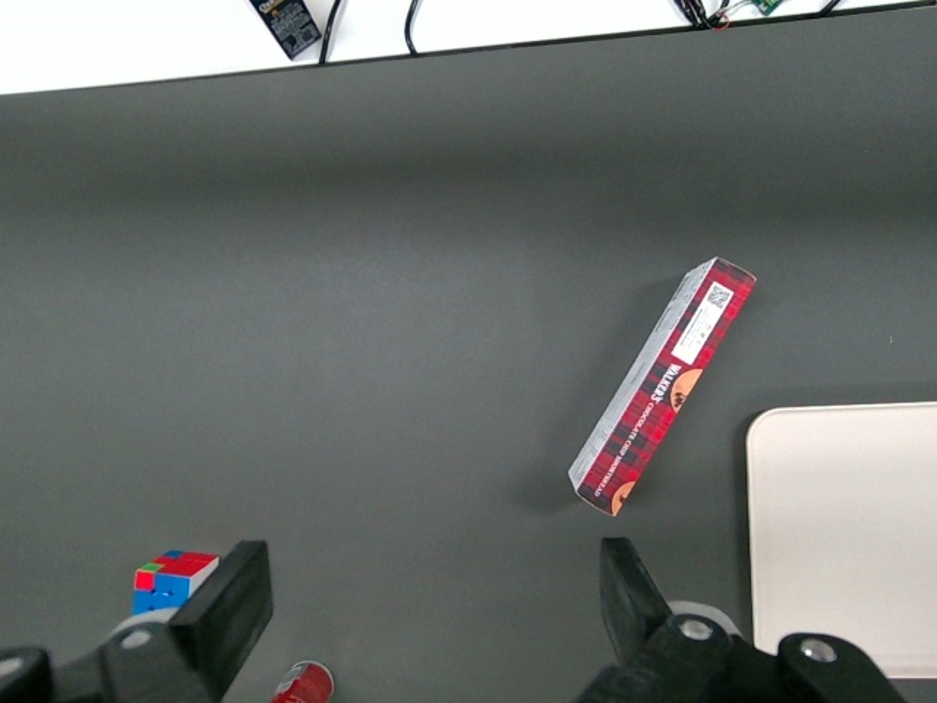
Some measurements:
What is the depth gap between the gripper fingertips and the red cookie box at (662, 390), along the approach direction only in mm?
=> 318
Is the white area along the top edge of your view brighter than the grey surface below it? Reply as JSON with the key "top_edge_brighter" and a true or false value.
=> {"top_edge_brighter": true}
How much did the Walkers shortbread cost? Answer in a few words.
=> Can't tell from the photo.
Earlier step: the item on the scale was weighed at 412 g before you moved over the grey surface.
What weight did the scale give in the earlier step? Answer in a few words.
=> 412 g
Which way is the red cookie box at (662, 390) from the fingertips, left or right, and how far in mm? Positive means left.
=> -175
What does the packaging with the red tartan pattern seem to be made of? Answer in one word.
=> Cardboard
